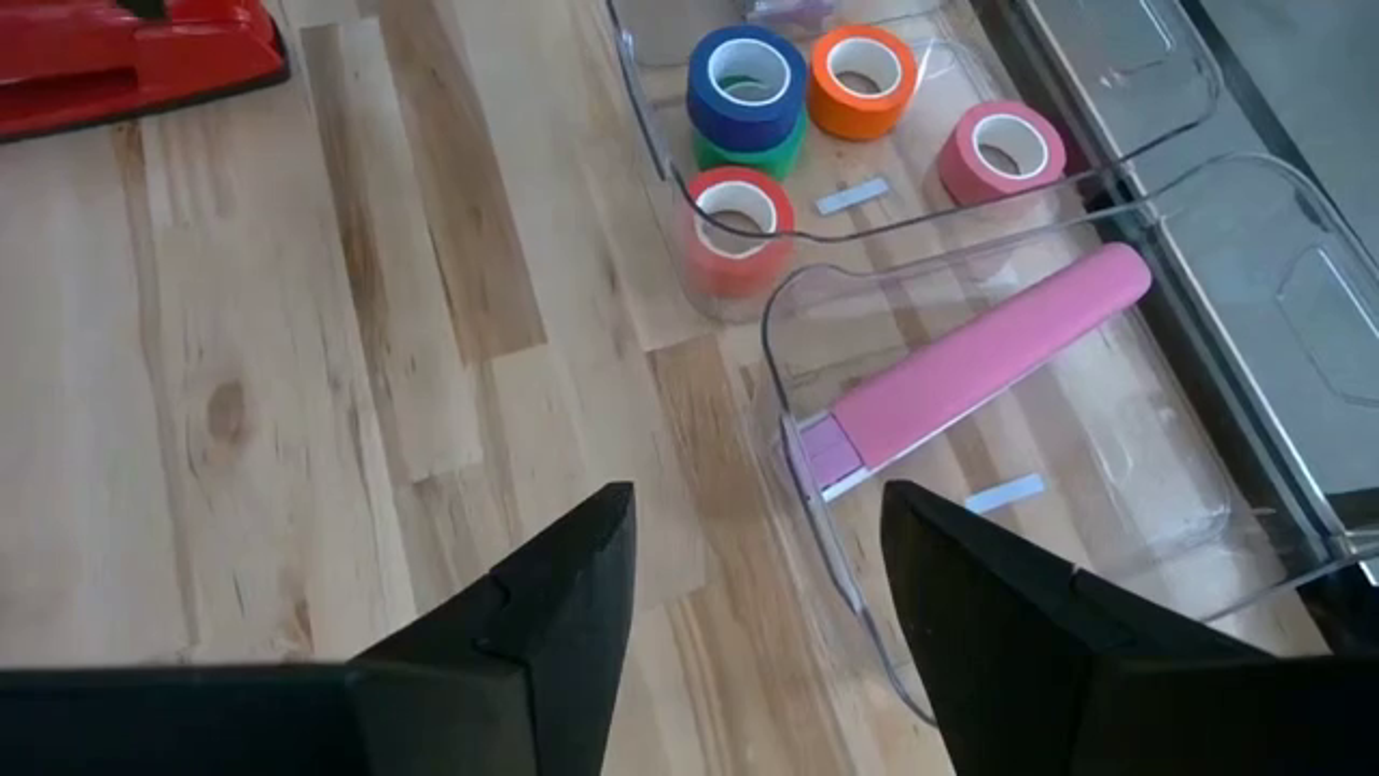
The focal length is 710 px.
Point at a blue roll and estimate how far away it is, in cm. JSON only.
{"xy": [744, 119], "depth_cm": 34.8}
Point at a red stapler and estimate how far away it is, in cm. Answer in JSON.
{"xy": [108, 61], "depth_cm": 34.6}
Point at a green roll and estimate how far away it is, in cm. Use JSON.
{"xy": [772, 160], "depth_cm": 37.5}
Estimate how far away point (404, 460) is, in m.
0.330
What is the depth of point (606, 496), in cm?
10.2
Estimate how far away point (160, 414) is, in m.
0.326
